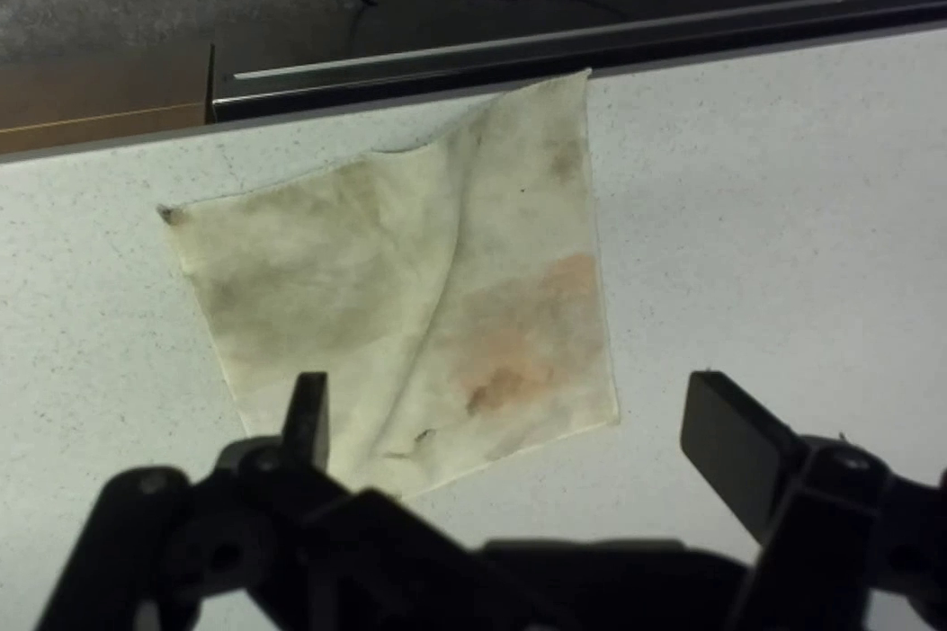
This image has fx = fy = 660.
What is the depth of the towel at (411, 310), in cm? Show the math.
Actual span ≈ 27.7 cm
Opposite edges: (222, 372), (598, 250)
Span in pixels = sqrt((598 - 222)^2 + (372 - 250)^2) = 395 px
Distance = focal length * actual span / span in pixels = 660 * 27.7 / 395 = 46.3 cm
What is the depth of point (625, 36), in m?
0.513
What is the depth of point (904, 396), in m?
0.598
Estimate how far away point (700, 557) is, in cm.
9.5
